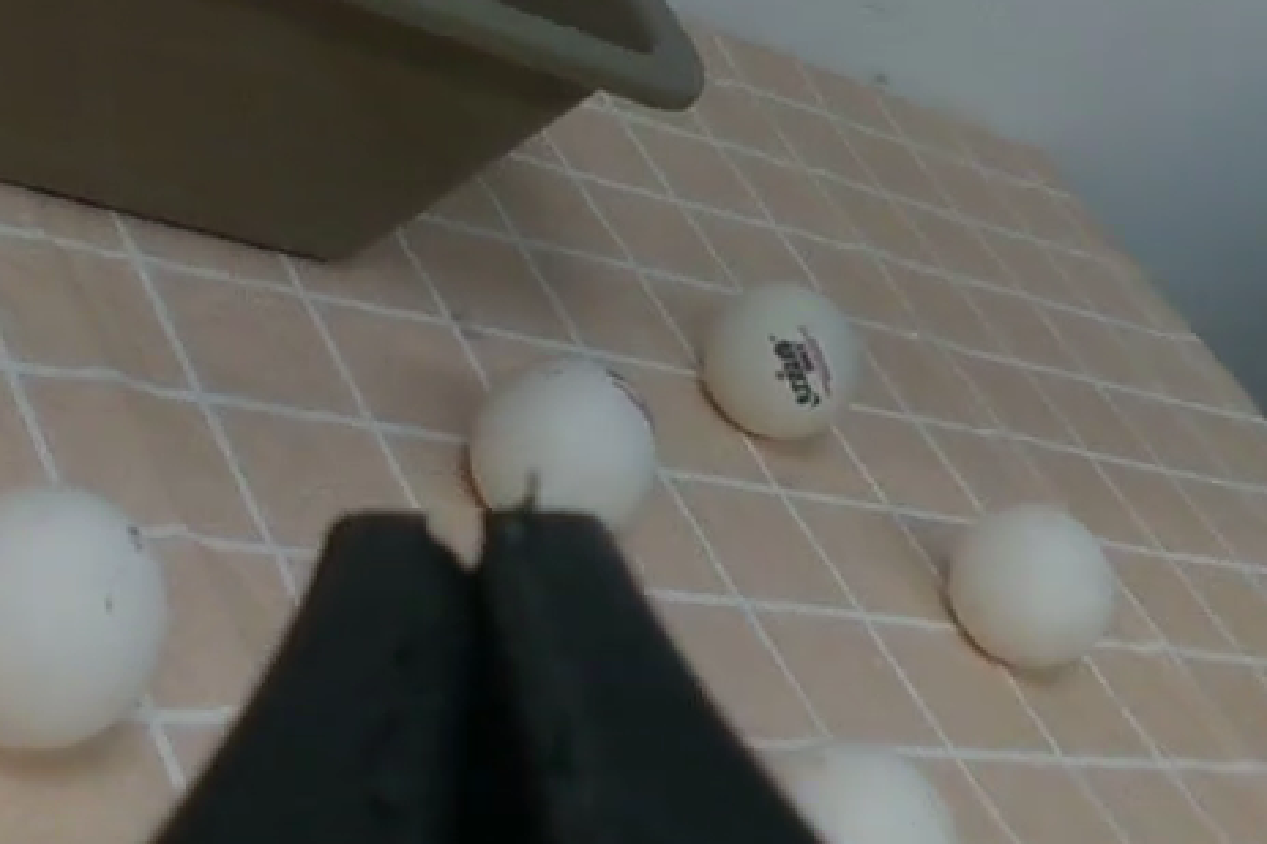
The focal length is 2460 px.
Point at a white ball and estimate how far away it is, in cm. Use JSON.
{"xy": [34, 591], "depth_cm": 35.6}
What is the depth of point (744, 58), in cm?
85.4
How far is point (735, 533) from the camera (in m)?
0.581
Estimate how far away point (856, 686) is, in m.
0.561
